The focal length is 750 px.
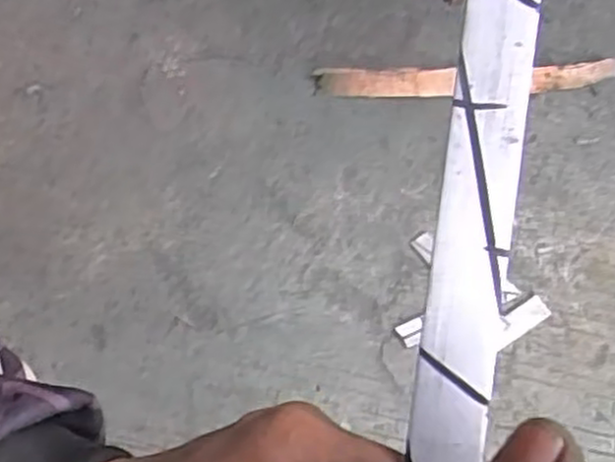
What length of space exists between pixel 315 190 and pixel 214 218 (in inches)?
4.46

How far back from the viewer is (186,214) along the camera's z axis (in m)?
0.81

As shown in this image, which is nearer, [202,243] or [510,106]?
[510,106]

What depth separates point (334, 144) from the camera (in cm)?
84.2

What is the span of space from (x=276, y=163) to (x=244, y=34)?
0.18 meters

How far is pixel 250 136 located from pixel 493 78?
65.3 cm

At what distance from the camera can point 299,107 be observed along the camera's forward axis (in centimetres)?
86.1

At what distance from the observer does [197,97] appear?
867 millimetres

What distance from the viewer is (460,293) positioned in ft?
0.66

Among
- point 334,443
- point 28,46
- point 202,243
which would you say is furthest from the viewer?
point 28,46

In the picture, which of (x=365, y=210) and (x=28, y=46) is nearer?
(x=365, y=210)

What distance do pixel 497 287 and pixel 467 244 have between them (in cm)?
1.4

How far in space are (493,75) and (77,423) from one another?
0.18m

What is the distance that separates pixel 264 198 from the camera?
2.689 ft

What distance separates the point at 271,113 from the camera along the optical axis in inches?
33.67

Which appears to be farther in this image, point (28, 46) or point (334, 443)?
point (28, 46)

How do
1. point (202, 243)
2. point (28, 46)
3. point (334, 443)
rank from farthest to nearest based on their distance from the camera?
point (28, 46)
point (202, 243)
point (334, 443)

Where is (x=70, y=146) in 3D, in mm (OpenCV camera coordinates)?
(-267, -95, 848)

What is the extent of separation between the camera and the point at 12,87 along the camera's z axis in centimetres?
87.6

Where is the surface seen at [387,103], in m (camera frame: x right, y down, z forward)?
(0.090, -0.144, 0.855)

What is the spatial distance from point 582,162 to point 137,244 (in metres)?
0.49

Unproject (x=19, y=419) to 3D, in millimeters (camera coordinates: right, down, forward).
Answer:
(-89, 58, 232)

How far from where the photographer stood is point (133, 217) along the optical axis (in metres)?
0.80
